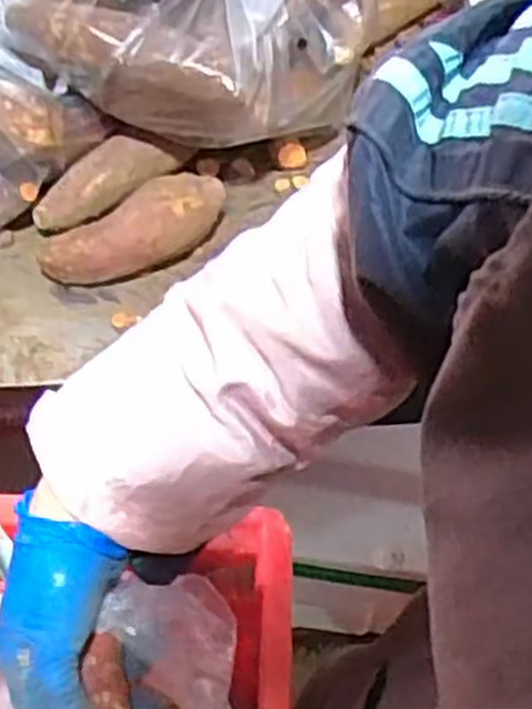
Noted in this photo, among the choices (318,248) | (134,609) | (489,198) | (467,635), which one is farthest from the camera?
(134,609)

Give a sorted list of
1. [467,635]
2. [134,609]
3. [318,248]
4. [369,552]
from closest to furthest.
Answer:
1. [467,635]
2. [318,248]
3. [134,609]
4. [369,552]

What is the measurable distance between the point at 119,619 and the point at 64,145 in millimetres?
350

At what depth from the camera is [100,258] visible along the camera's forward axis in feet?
2.039

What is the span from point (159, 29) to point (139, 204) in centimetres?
10.8

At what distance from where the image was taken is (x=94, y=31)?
578 mm

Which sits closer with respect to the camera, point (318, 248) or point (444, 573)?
point (444, 573)

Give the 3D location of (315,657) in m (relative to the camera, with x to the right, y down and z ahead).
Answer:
(0.076, 0.460, 1.309)

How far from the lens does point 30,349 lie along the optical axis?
2.032 ft

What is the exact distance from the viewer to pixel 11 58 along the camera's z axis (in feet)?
2.024

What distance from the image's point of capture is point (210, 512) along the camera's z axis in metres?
0.404

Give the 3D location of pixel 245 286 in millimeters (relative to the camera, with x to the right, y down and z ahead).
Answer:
(-9, -27, 371)

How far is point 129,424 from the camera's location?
39.4cm

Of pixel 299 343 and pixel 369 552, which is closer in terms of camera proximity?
pixel 299 343

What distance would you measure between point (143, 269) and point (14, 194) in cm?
10.3

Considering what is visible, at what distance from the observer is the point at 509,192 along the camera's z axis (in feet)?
0.814

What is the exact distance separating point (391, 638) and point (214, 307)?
0.163 metres

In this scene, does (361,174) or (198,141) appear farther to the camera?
(198,141)

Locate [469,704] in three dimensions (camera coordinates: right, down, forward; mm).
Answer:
(46, 78, 193)

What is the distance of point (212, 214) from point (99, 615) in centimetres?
32.2

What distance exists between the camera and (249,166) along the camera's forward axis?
710 mm

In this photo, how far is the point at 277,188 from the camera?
70.4cm

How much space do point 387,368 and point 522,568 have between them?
0.613 feet
